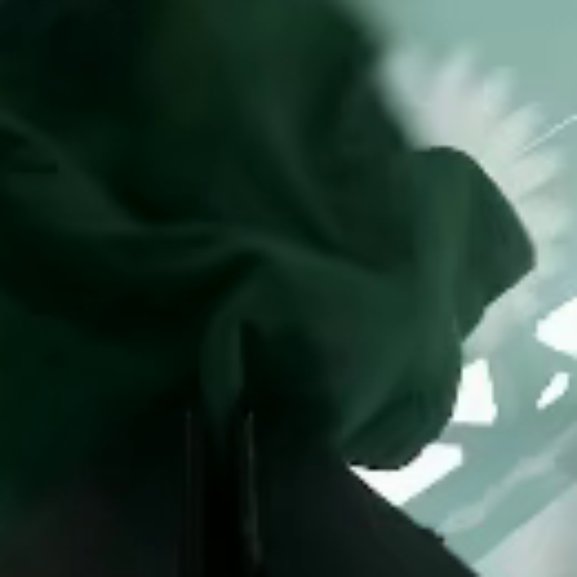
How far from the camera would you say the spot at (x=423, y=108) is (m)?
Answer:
0.404
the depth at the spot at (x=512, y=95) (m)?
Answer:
0.424
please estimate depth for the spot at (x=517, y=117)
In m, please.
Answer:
0.425
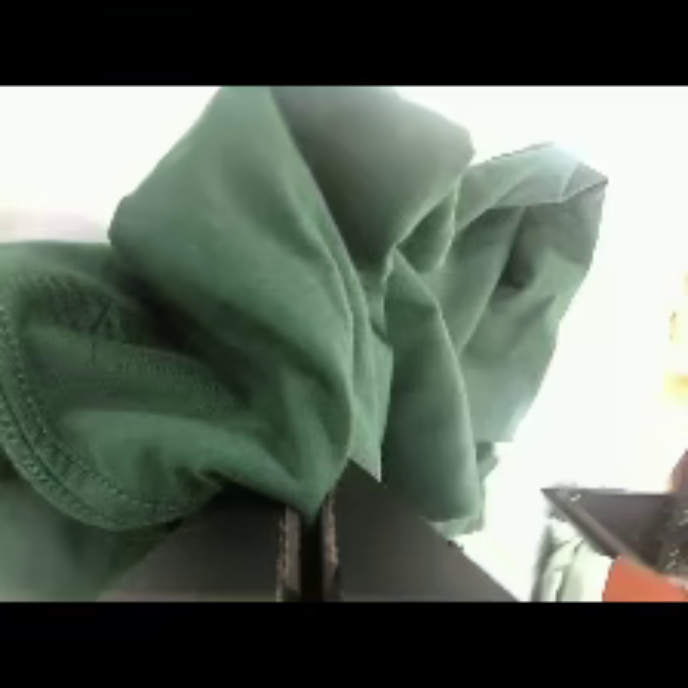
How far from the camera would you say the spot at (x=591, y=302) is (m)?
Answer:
0.674
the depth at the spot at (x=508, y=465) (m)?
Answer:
0.604
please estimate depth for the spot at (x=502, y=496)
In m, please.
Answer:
0.606
